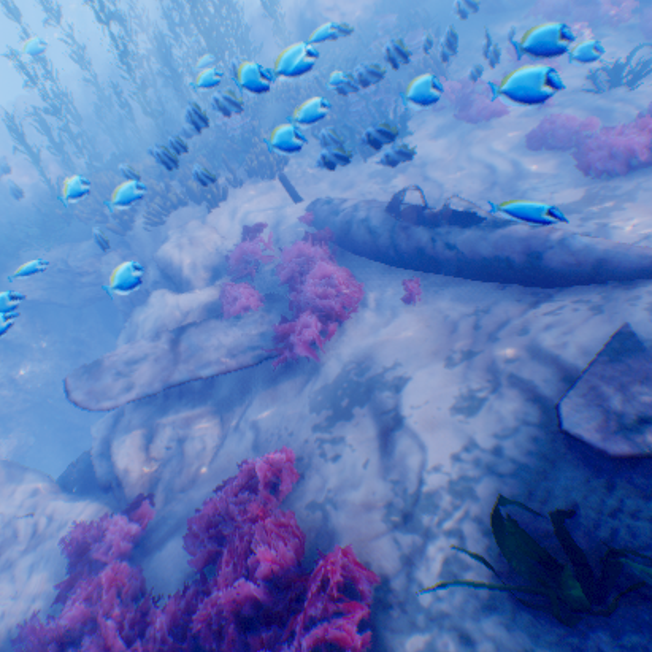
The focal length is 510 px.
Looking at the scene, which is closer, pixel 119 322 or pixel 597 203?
pixel 597 203

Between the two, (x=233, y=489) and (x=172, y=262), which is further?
(x=172, y=262)

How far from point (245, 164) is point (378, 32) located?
7586 mm

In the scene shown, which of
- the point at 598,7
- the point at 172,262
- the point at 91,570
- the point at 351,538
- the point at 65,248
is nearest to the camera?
the point at 351,538

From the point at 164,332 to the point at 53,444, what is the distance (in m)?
10.4

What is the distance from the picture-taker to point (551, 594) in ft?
11.4

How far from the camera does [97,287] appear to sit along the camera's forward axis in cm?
1472

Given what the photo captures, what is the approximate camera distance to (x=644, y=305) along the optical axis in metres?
5.65

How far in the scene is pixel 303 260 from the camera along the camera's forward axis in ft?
32.2

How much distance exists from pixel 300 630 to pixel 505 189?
29.5 feet

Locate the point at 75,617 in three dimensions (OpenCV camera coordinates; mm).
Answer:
(-2810, 3200, 5726)

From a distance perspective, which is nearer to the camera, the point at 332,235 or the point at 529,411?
the point at 529,411

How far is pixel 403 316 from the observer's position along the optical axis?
315 inches

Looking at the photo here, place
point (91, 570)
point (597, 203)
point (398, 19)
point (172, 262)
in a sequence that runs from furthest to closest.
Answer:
point (398, 19) > point (172, 262) > point (597, 203) > point (91, 570)

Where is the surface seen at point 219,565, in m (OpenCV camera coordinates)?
(-1.07, 2.29, 5.15)

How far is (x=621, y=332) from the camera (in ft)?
17.8

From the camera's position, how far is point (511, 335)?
6364mm

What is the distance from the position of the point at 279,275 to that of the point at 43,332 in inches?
405

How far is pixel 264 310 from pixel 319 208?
129 inches

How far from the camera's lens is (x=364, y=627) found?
4.37 metres

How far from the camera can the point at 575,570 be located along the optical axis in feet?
12.7

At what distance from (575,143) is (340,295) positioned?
6.18 metres

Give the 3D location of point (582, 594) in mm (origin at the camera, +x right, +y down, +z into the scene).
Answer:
(1561, 1635, 3666)
